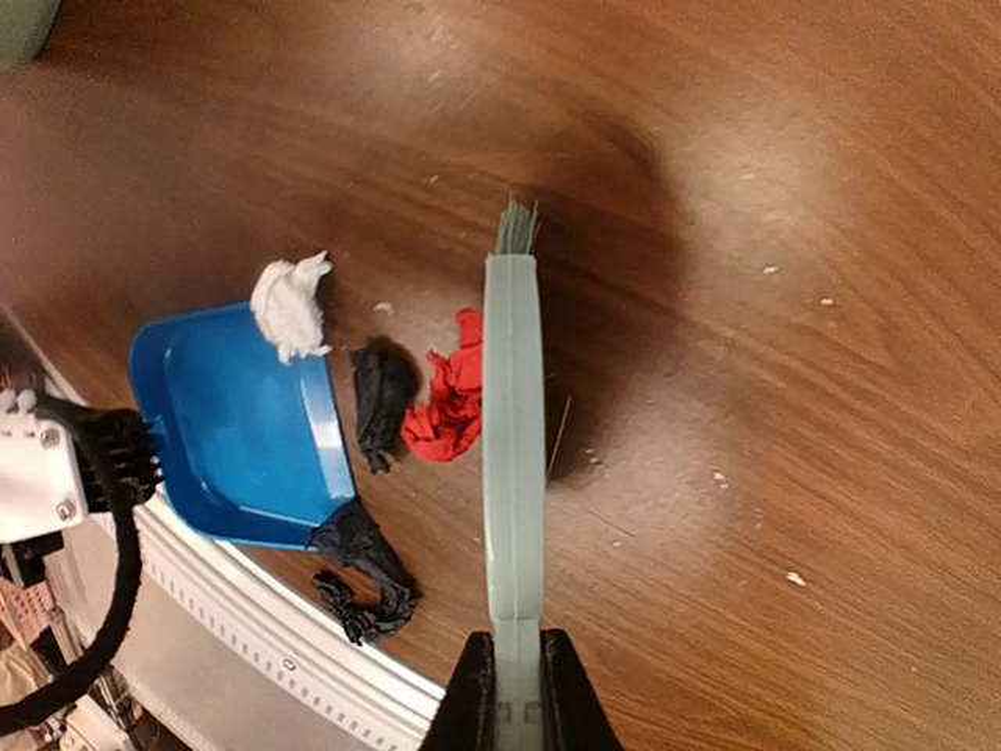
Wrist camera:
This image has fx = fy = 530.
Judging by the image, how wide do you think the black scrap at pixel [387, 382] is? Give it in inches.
About 0.9 in.
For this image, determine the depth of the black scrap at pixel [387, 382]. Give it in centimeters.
About 20.0 cm.
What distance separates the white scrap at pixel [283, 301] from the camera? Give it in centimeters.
About 19.8 cm.
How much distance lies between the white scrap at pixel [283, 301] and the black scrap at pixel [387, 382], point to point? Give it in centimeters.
About 5.4 cm.
